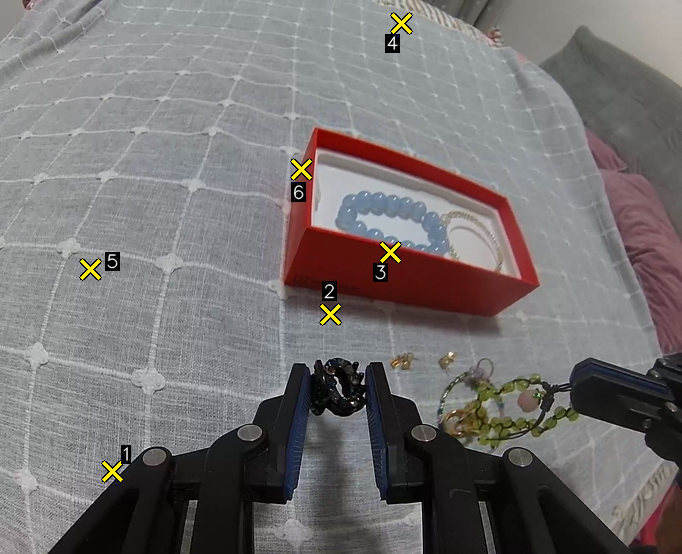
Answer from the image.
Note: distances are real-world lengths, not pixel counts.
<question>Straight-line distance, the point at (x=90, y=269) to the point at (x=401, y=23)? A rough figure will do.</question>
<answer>Approx. 33 inches</answer>
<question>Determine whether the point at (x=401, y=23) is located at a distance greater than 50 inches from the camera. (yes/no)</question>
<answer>No</answer>
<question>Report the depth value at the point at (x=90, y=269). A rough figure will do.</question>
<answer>Approx. 6 inches</answer>
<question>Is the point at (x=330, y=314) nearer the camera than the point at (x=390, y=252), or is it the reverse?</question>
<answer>The point at (x=390, y=252)</answer>
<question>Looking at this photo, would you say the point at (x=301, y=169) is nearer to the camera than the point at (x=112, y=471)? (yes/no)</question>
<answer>No</answer>
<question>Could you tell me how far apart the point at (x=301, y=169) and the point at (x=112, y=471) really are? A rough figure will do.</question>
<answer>Approx. 9 inches</answer>
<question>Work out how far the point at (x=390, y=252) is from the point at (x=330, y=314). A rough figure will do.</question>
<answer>Approx. 2 inches</answer>
